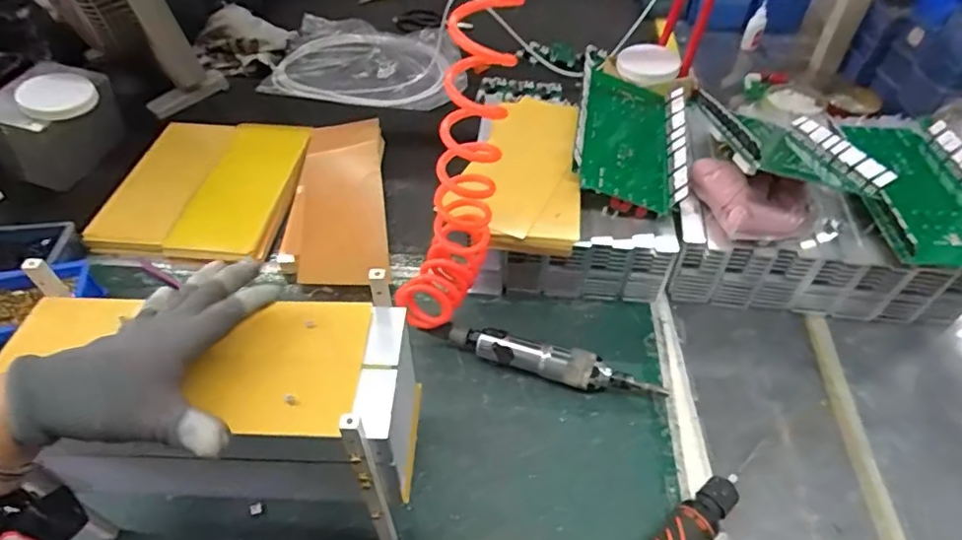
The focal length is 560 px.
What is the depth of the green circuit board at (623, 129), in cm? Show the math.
Edge pixels: (604, 63), (605, 196)
Real span parallel to the image plane ≈ 17.7 cm
Apparent span = √((605 − 604)² + (196 − 63)²) = 133 px
Distance from the camera = focal length × real span ÷ apparent span = 560 × 17.7 ÷ 133 = 74.5 cm
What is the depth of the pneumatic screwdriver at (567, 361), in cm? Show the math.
Edge pixels: (444, 326), (666, 396)
Real span parallel to the image plane ≈ 26.7 cm
Apparent span = √((666 − 444)² + (396 − 326)²) = 233 px
Distance from the camera = focal length × real span ÷ apparent span = 560 × 26.7 ÷ 233 = 64.2 cm
